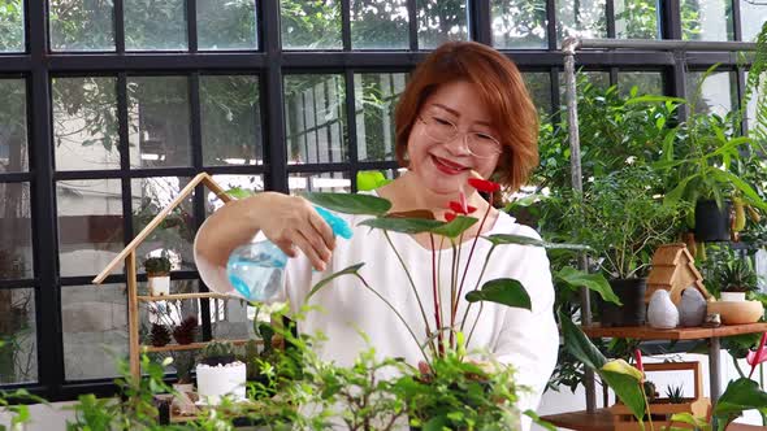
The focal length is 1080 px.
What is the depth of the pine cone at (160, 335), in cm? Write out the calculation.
Edge pixels: (160, 324), (160, 346)
Actual size: about 8.9 cm
Apparent size = 346 - 324 = 22 px
Distance from the camera = focal length * actual size / apparent size = 1080 * 8.9 / 22 = 436.9 cm
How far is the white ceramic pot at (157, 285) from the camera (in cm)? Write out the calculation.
Edge pixels: (147, 285), (170, 285)
Actual size: about 8.8 cm
Apparent size = 170 - 147 = 23 px
Distance from the camera = focal length * actual size / apparent size = 1080 * 8.8 / 23 = 413.2 cm
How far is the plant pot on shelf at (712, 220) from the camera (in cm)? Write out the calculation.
Edge pixels: (712, 199), (712, 242)
Actual size: about 16.5 cm
Apparent size = 242 - 199 = 43 px
Distance from the camera = focal length * actual size / apparent size = 1080 * 16.5 / 43 = 414.4 cm
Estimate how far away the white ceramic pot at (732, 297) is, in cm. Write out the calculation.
Edge pixels: (720, 296), (745, 297)
Actual size: about 9.5 cm
Apparent size = sqrt((745 - 720)^2 + (297 - 296)^2) = 25 px
Distance from the camera = focal length * actual size / apparent size = 1080 * 9.5 / 25 = 410.4 cm
